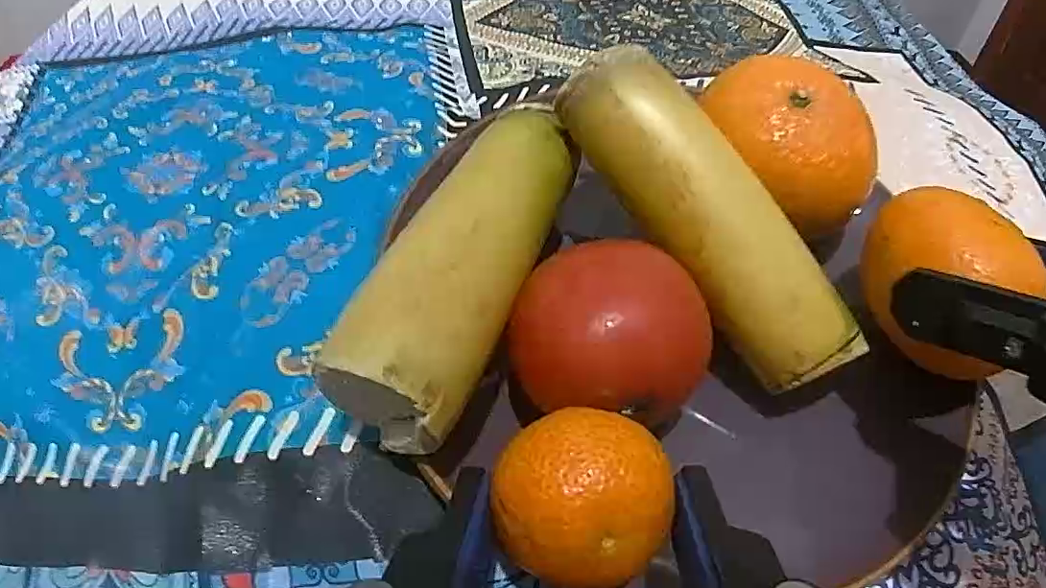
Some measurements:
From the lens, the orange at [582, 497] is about 10.1 centimetres away.
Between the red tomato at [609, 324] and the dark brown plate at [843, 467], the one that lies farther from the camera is the dark brown plate.
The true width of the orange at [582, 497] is 3.5 centimetres.
